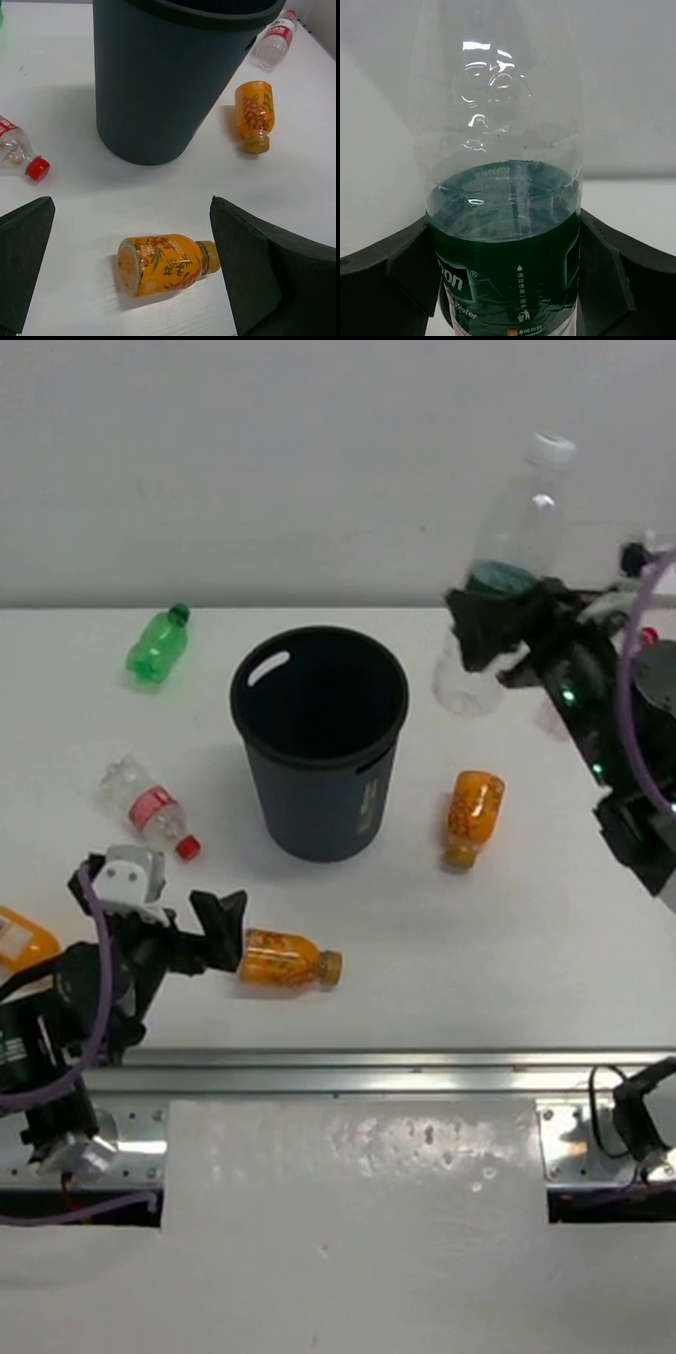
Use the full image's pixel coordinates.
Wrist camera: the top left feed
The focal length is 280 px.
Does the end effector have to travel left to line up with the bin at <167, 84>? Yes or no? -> no
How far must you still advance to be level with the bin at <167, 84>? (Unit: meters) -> 0.161 m.
